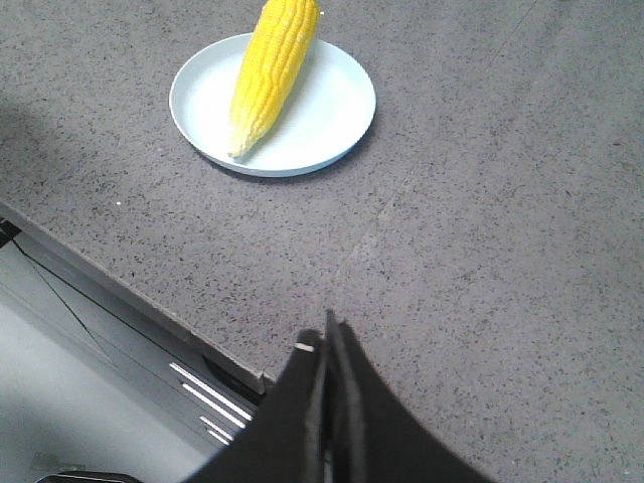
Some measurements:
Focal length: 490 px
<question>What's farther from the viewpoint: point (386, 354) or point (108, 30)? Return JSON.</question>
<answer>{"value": "point (108, 30)"}</answer>
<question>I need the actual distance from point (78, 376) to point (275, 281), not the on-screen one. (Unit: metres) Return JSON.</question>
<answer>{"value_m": 0.908}</answer>
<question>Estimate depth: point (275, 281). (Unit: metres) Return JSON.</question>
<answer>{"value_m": 0.361}</answer>
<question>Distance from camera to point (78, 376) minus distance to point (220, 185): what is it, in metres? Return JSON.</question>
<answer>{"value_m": 0.667}</answer>
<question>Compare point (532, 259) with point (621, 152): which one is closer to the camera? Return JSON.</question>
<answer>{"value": "point (532, 259)"}</answer>
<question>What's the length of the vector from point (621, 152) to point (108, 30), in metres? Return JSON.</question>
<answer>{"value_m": 0.517}</answer>
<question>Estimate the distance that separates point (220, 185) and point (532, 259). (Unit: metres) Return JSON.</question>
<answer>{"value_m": 0.254}</answer>
